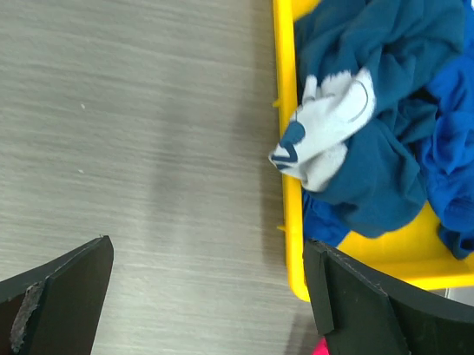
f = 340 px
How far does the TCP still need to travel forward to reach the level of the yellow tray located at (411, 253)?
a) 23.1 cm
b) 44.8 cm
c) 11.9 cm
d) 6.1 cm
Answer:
c)
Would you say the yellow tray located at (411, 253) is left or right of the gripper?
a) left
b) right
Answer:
b)
